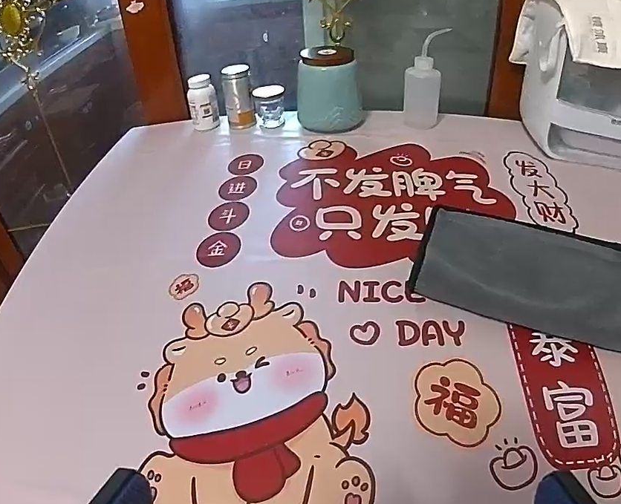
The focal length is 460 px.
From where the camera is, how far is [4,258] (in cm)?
121.6

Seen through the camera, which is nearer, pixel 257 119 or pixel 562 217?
pixel 562 217

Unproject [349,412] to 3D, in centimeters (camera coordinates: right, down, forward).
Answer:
(3.4, 13.9, 38.0)

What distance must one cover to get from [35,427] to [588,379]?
1.864 ft

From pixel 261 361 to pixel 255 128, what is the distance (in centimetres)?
50.9

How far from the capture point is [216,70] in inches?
33.06

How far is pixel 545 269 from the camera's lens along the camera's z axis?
48.8 centimetres

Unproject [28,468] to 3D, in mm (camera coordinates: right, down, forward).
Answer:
(-285, 195, 351)

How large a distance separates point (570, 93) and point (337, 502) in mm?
668

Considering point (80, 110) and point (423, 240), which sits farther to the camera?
point (80, 110)

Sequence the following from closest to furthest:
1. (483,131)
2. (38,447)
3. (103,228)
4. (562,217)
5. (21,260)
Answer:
(38,447)
(562,217)
(103,228)
(483,131)
(21,260)

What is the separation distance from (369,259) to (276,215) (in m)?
0.15

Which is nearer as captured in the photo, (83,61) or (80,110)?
(83,61)

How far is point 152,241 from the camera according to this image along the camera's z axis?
586 millimetres

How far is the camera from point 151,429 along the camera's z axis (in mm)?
379

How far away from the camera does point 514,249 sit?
514 mm

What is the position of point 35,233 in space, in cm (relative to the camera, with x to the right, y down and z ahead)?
(-81.0, -9.2, 118.3)

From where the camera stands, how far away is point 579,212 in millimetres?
585

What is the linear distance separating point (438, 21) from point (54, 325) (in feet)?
2.58

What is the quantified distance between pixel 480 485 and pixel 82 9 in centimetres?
104.1

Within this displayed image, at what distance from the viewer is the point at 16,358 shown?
45.8 cm

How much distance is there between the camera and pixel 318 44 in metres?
0.80

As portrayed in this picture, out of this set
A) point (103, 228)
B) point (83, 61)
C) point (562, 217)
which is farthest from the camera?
point (83, 61)
